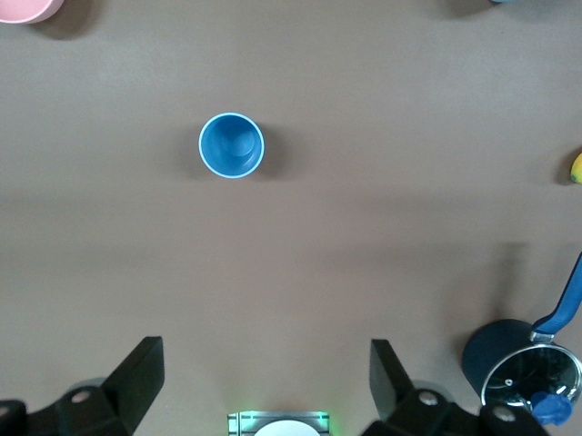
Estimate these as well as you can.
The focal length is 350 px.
Estimate the camera's range to pixel column 416, row 303. Measure in centimetres.

62.0

Which is closer to the camera if you compare pixel column 433, row 326 and pixel column 487, row 113?

pixel column 487, row 113

What's the as-the-crow-flies distance from pixel column 433, row 326 to pixel column 487, row 113 (centimetres)?

37.2

Of the two, pixel column 383, row 67 and pixel column 236, row 273, which is closest to the camera?

pixel column 383, row 67

Not the pixel distance, the real one: how far is pixel column 314, row 316 from pixel column 236, row 273 (centimetres)?

15.7

What's the camera depth reading for pixel column 183, row 127 (centimetres)?

52.1

Distance of pixel column 314, row 316 from the lens (centimetres)?

62.0

